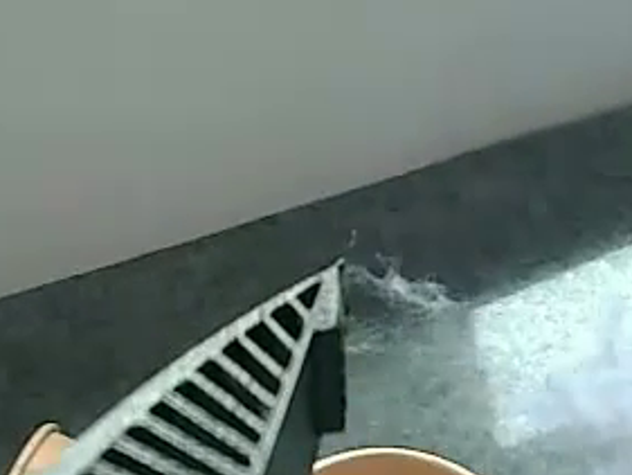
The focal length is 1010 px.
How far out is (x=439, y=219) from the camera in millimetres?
577

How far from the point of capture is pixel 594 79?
0.636 m

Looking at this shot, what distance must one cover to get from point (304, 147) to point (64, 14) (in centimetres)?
16.6

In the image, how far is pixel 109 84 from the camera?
45.3 cm

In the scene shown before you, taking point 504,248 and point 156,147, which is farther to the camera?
point 504,248

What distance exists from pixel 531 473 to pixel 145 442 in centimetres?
39.2

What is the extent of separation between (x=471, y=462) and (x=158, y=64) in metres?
0.229

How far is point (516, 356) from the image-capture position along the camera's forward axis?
0.513 m

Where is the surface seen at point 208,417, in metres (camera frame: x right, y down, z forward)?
(-0.011, 0.018, 0.106)

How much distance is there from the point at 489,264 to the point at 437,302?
0.043 metres

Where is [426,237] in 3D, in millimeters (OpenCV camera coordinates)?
(61, 0, 566)

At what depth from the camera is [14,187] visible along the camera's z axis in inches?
18.43

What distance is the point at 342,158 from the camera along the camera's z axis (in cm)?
56.5

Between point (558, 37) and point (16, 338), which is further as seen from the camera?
point (558, 37)

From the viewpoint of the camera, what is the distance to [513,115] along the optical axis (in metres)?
0.618

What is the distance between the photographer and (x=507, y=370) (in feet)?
1.661

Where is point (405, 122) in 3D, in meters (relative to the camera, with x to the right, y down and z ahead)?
(0.051, -0.065, 0.572)

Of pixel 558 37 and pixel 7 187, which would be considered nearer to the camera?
pixel 7 187

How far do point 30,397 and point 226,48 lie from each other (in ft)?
0.585

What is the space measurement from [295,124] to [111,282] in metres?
0.121

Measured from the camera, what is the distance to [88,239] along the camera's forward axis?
0.514 m
